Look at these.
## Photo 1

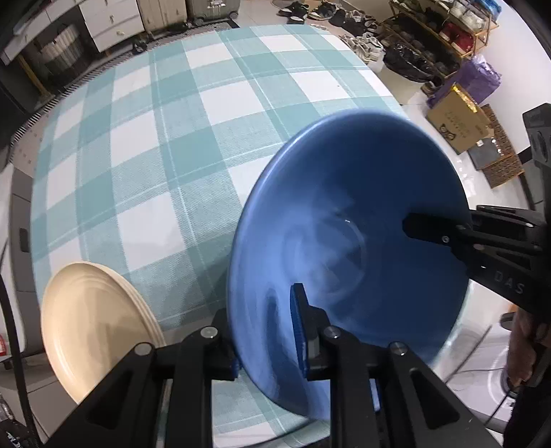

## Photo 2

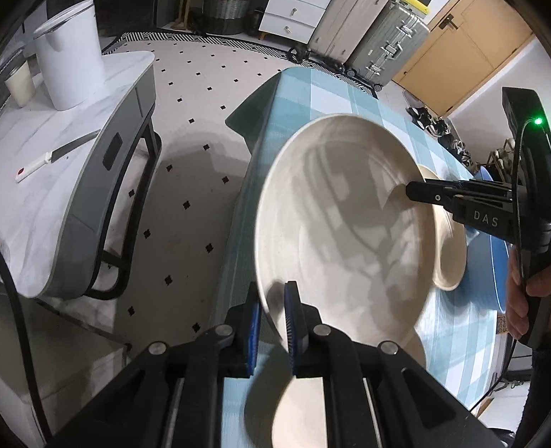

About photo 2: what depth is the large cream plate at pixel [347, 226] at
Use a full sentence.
From the lens, the large cream plate at pixel [347, 226] is about 16.5 cm away.
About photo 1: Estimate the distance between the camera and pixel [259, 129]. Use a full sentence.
The distance between the camera and pixel [259, 129] comes out to 27.1 cm.
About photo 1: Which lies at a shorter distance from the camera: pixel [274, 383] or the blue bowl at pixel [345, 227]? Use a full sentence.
Out of pixel [274, 383] and the blue bowl at pixel [345, 227], closest to the camera is pixel [274, 383].
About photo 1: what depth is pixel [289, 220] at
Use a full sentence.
The estimated depth of pixel [289, 220] from the camera is 14.6 cm.
